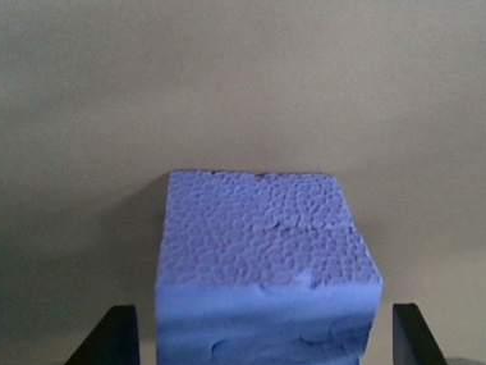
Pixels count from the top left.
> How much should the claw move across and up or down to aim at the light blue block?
Shift 0.4 centimetres to the right and 2.6 centimetres up.
